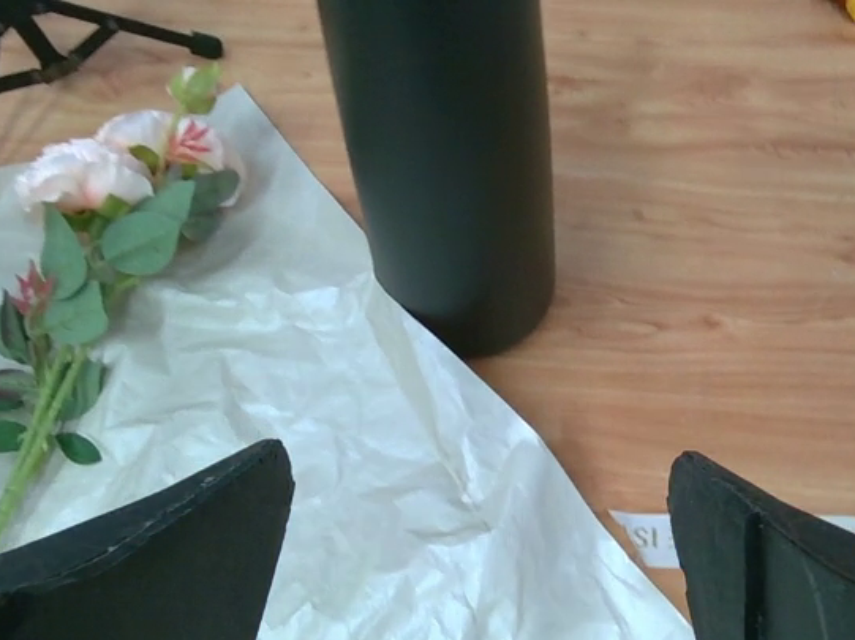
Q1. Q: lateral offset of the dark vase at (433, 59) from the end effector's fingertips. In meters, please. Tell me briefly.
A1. It comes to 0.018 metres to the left.

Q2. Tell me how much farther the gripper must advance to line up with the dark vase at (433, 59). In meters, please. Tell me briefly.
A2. About 0.140 metres along the axis.

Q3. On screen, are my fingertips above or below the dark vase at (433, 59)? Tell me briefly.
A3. The fingertips appear below the dark vase at (433, 59) in the 2D image.

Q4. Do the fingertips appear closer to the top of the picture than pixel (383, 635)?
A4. Yes.

